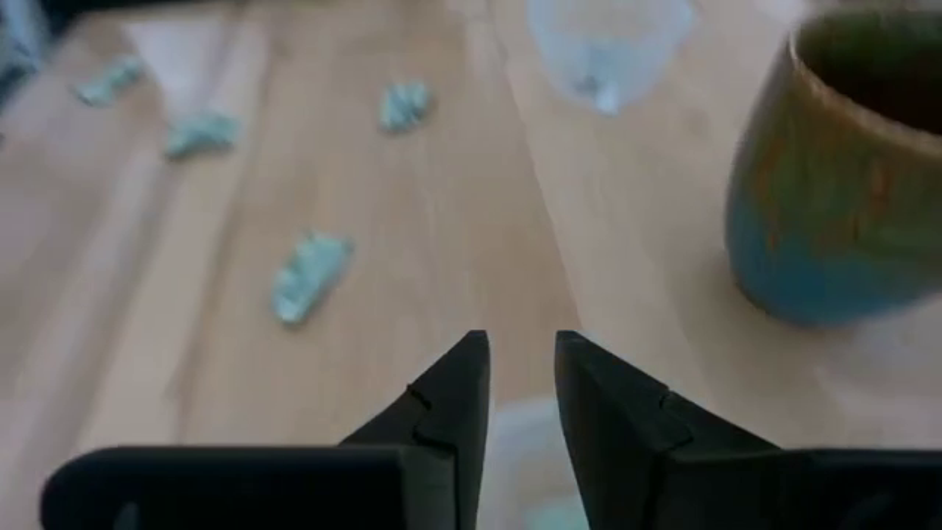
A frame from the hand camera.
- What are the components, in cm, of the vector that starts at the fingertips and ends at the pale green packet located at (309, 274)? Use camera axes x forward, y right, z up.
= (14.6, -9.8, 1.5)
- Determine the vector, in cm, from the camera's origin to the mug, with components along x forward, y right, z up.
= (15.3, 11.7, 2.8)
